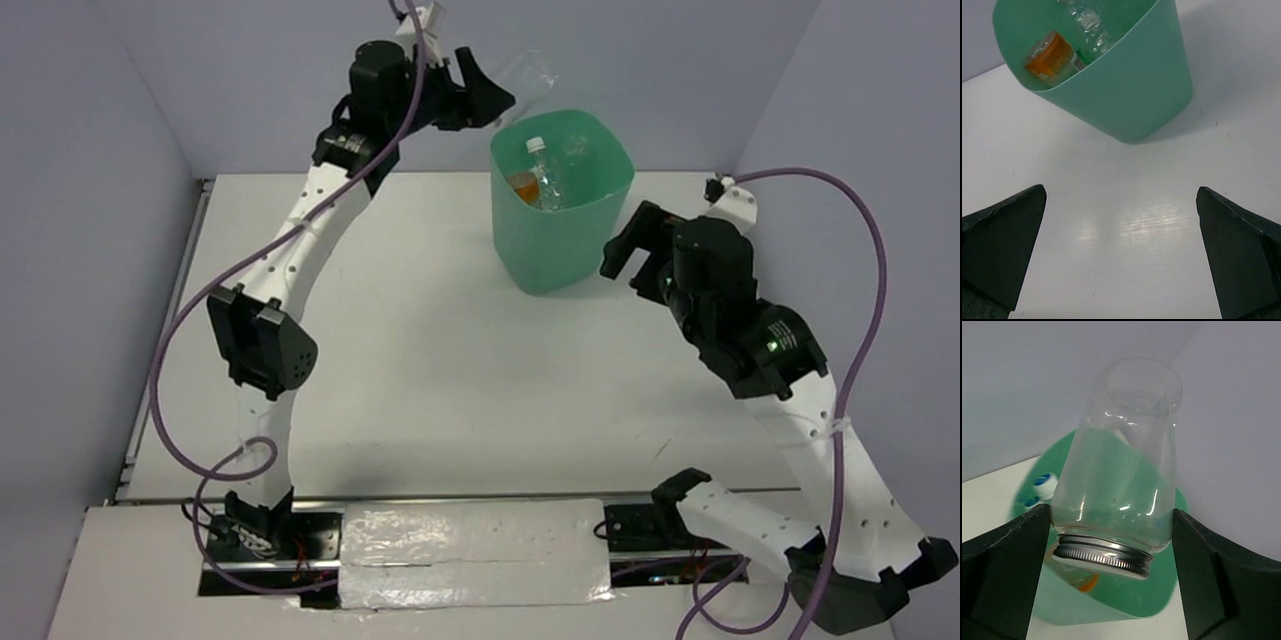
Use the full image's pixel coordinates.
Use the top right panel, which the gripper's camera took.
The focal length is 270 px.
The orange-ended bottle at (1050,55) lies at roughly 349 mm from the camera.
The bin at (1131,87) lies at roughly 328 mm from the camera.
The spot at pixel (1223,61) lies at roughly 481 mm from the camera.
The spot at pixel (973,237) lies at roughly 85 mm from the camera.
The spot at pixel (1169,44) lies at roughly 311 mm from the camera.
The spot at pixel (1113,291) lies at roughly 464 mm from the camera.
